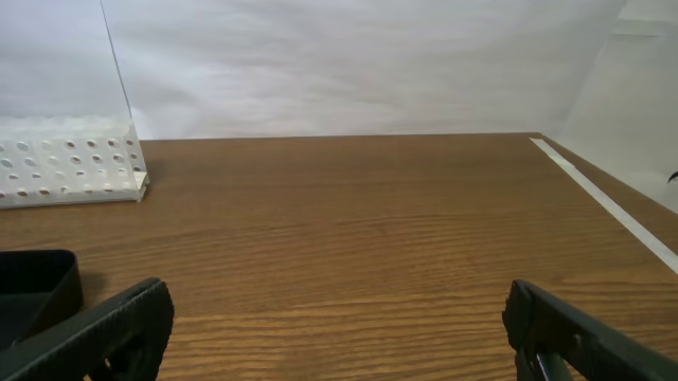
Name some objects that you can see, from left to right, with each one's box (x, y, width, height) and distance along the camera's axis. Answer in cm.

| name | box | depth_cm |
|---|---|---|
| white perforated rack | [0, 116, 148, 91] | 39.0 |
| black plastic bin | [0, 250, 83, 101] | 30.7 |

